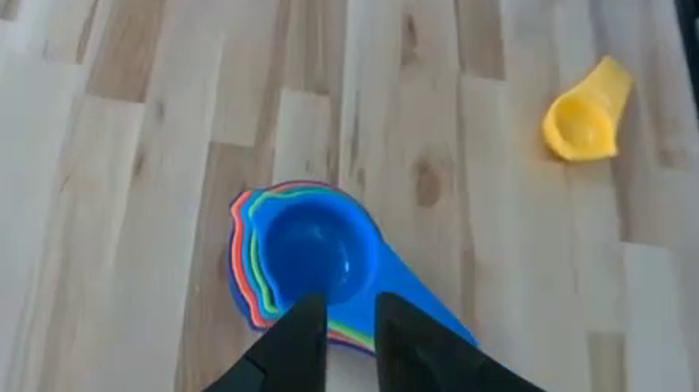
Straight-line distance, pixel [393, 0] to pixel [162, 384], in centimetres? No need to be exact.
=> roughly 33 centimetres
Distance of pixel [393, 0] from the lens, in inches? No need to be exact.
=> roughly 17 inches
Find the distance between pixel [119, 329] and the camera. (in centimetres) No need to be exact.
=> roughly 28 centimetres
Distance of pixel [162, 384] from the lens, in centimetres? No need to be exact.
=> roughly 27 centimetres
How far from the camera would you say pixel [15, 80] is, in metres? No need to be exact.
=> roughly 0.31 metres
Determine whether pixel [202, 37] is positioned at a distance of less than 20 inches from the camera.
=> yes
